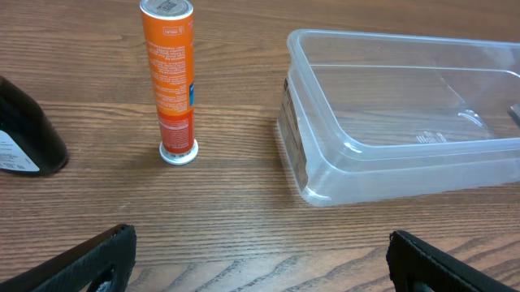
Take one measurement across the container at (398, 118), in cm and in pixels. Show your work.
Physical span ≈ 14.8 cm
Opposite edges: (398, 35), (398, 196)
Apparent span = 196 − 35 = 161 px
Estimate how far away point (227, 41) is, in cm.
36.7
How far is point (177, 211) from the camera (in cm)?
21.2
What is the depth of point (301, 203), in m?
0.237
